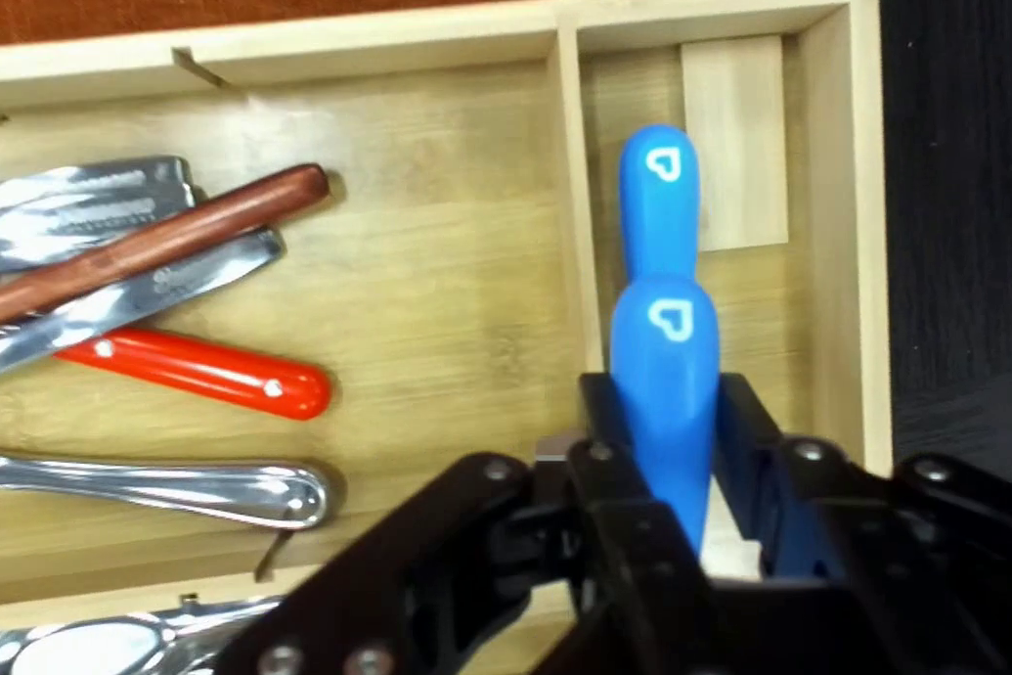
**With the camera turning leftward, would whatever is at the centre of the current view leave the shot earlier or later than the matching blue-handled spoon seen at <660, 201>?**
Later.

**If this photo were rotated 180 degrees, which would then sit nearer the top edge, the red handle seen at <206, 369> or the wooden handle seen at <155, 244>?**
The red handle.

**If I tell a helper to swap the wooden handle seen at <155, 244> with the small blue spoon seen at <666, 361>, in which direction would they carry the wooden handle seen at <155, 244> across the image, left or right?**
Right.

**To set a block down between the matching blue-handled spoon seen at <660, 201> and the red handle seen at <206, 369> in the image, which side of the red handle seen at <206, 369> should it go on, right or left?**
Right.

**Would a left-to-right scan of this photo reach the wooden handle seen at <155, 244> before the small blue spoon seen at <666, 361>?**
Yes.

